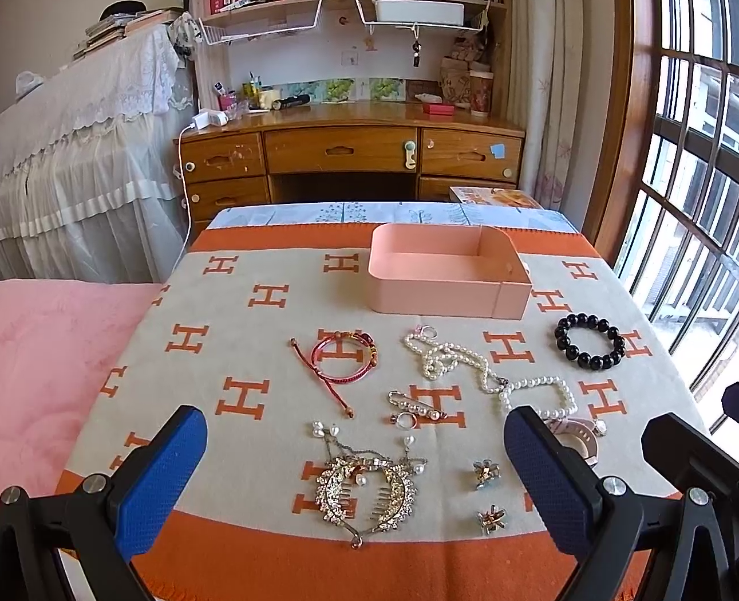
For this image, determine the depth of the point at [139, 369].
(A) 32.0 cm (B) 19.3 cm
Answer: (A) 32.0 cm
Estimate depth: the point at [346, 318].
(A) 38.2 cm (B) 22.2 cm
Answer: (A) 38.2 cm
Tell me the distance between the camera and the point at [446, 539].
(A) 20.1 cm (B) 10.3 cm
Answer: (A) 20.1 cm
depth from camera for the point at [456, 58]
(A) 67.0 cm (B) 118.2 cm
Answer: (B) 118.2 cm
